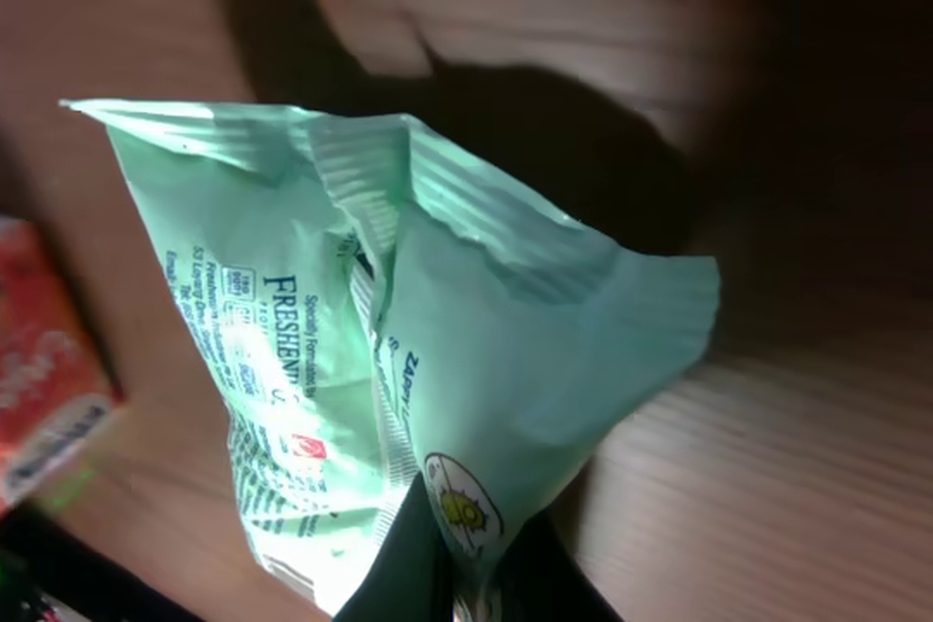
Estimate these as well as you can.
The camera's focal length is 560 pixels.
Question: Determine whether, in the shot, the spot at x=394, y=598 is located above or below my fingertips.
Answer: below

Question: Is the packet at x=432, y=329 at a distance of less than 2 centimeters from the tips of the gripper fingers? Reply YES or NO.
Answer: NO

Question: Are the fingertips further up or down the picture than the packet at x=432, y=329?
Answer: down

